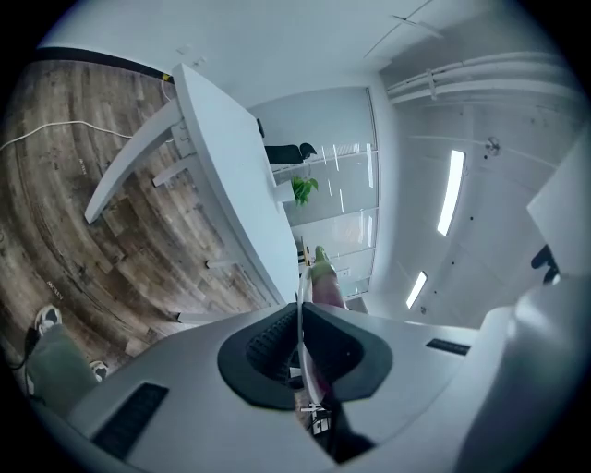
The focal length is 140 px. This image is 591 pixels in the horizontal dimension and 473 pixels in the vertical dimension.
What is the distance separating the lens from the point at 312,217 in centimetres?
268.3

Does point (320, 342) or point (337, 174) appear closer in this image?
point (320, 342)

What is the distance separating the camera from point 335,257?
3265 millimetres

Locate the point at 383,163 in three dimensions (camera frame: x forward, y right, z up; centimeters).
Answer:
(214.6, 157.0, 131.0)

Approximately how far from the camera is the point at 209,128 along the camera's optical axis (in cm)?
19.6

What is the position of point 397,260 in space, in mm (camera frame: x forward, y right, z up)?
(3365, 2775, -700)

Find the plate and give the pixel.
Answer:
[300, 306]

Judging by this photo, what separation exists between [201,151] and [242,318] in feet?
0.86

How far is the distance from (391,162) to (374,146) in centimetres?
45.8

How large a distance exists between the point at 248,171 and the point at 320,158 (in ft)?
6.91

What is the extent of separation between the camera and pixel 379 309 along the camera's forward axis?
352.1cm

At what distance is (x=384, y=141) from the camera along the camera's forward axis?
193.7 centimetres

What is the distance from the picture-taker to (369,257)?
3322 mm

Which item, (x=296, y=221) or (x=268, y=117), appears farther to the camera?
(x=296, y=221)

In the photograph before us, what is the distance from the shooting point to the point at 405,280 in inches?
120.44

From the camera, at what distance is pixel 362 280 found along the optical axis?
381.1 cm

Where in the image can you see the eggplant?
(325, 278)

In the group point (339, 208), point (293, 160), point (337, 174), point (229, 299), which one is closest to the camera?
point (229, 299)

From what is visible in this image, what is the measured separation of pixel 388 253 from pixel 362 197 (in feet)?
6.04
